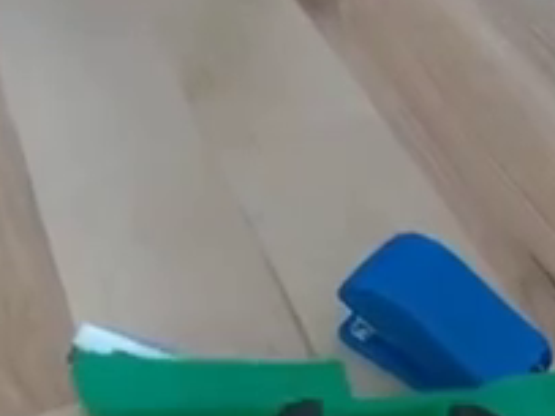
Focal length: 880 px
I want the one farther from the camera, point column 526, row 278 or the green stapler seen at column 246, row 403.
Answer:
point column 526, row 278
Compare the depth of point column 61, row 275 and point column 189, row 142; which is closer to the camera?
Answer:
point column 61, row 275
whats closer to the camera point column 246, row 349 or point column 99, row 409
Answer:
point column 99, row 409
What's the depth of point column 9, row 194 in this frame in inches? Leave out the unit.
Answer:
8.3
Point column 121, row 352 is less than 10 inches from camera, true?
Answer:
Yep.
